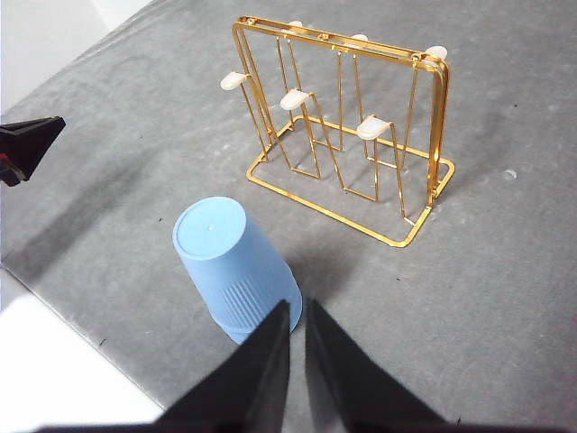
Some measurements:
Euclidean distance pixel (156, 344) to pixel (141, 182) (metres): 0.241
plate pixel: can't see any plate
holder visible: yes
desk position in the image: (505, 299)
